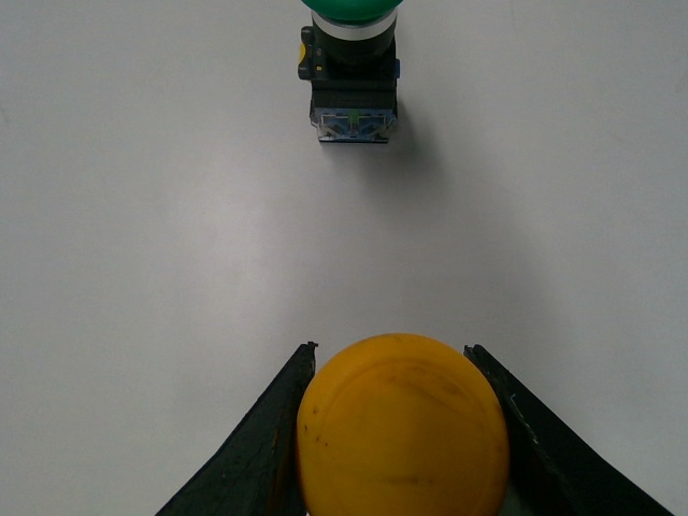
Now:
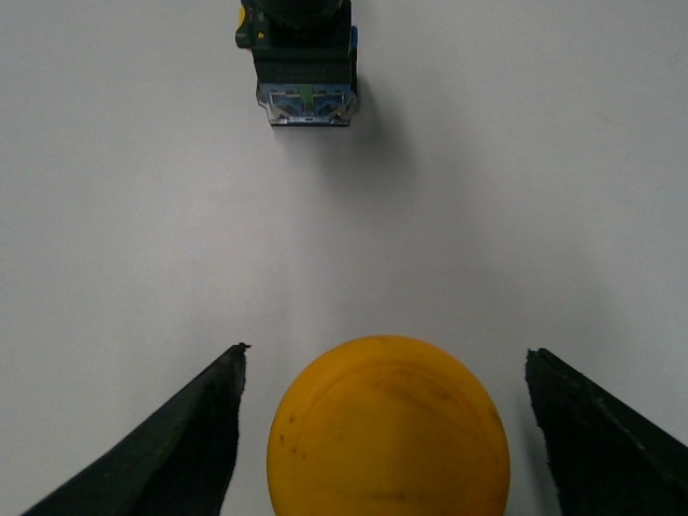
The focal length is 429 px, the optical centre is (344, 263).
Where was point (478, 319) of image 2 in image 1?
[499, 315]
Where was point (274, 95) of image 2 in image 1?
[325, 116]
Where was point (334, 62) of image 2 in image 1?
[380, 91]
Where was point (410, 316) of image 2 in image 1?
[439, 310]
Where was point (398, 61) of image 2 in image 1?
[431, 84]
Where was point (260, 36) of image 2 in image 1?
[318, 68]
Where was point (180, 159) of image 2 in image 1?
[240, 170]
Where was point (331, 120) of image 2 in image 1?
[372, 138]
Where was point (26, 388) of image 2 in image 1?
[115, 362]
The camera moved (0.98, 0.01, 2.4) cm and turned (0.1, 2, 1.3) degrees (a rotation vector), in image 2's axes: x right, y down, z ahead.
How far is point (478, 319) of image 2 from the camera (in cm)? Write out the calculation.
Same point in image 1: (499, 315)
Lens distortion: small
Corrected for the turn = (499, 315) rotated by (-0.1, -2, -1.3) degrees = (483, 312)
Shift in y = 312 - 319 = -7 px, too small to triangulate
Depth by eye: about 14.9 cm
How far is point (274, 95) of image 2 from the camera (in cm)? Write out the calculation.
Same point in image 1: (325, 116)
Lens distortion: small
Corrected for the turn = (325, 116) rotated by (-0.1, -2, -1.3) degrees = (307, 117)
Shift in x = 307 - 274 = 33 px
Pixels from centre = 307 - 344 = -37 px
Depth = (focal length * move right - pixels from centre * move ahead) / shift = (429 * 0.98 - (-37) * 2.4) / 33 = (420.42 - (-88.8)) / 33 = 509.22 / 33 = 15.4 cm
